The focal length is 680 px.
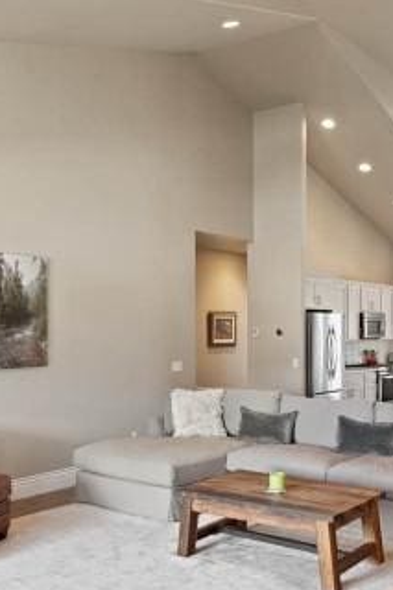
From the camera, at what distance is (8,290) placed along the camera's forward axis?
604 centimetres

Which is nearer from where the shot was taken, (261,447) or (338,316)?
(261,447)

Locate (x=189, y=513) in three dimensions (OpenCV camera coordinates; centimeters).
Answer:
(-4, 139, 423)

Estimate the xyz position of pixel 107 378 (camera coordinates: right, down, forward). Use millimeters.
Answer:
(-845, 845, 6794)

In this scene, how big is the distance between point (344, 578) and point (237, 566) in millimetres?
651

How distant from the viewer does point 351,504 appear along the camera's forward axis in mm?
3844

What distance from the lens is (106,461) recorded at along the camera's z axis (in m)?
5.50

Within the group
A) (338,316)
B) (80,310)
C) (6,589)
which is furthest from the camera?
(338,316)

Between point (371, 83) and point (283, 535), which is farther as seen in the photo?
point (371, 83)

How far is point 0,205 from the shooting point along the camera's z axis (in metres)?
6.06

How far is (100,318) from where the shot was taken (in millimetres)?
6768

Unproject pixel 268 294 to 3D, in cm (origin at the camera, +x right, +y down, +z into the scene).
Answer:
(94, 1, 863)

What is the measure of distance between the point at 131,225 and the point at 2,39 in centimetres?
199

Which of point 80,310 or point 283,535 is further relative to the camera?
point 80,310

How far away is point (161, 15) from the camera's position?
599cm

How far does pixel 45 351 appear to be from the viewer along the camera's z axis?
20.7ft

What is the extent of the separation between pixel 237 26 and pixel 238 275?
14.8 ft

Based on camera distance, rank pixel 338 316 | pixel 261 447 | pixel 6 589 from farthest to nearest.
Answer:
pixel 338 316 > pixel 261 447 > pixel 6 589

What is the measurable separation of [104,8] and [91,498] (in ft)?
12.8

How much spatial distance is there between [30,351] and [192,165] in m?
2.95

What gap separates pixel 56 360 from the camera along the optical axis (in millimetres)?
6387

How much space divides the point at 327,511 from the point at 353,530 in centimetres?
116

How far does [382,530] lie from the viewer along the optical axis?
179 inches
